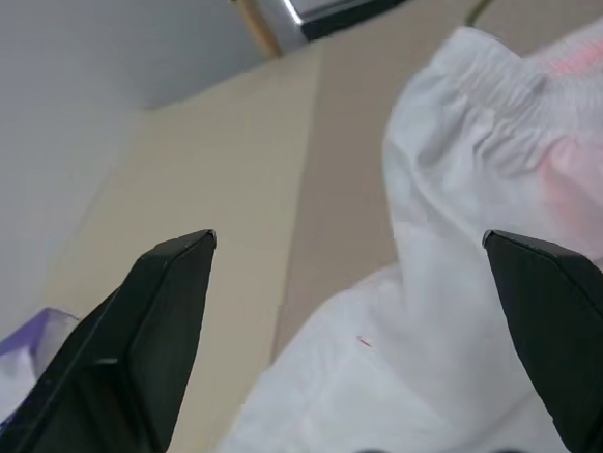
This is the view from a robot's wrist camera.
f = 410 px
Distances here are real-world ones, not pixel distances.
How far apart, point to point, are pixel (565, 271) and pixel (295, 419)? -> 20.7 cm
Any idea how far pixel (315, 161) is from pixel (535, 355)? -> 35.7 cm
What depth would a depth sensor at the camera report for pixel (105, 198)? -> 61.4 cm
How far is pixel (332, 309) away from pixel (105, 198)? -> 47.4 cm
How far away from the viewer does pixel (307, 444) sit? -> 22.8 cm
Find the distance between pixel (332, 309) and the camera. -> 27.5 cm
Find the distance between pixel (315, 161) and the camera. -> 42.5 cm
